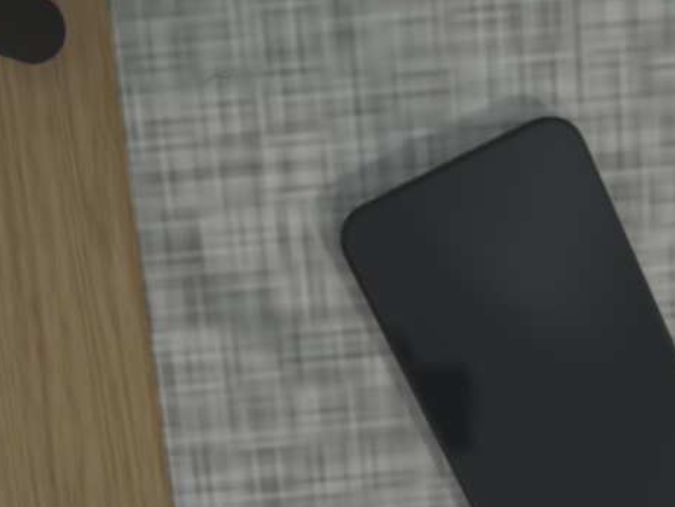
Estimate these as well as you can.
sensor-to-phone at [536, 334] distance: 0.193 m
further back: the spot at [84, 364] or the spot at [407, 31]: the spot at [84, 364]
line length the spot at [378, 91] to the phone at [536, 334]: 0.086 m
